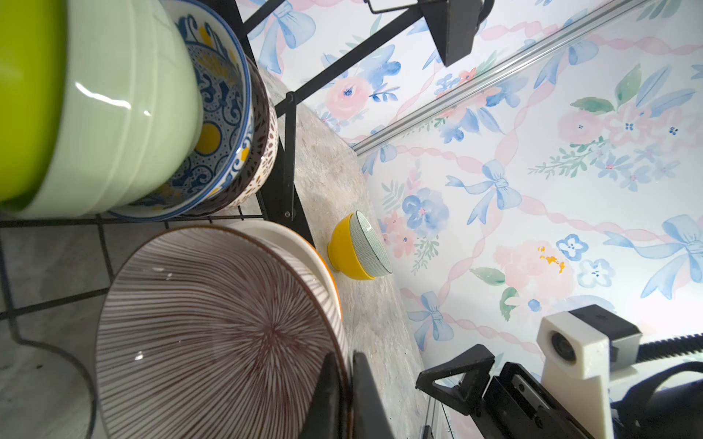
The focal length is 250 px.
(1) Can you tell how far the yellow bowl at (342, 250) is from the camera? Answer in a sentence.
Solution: In camera coordinates, the yellow bowl at (342, 250) has a depth of 374 mm.
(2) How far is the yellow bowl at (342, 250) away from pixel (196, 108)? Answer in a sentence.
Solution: The distance from the yellow bowl at (342, 250) to pixel (196, 108) is 277 mm.
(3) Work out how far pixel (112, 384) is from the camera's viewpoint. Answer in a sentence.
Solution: Pixel (112, 384) lies at roughly 107 mm from the camera.
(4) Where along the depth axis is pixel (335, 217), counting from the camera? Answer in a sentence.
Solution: In this image, the depth of pixel (335, 217) is roughly 474 mm.
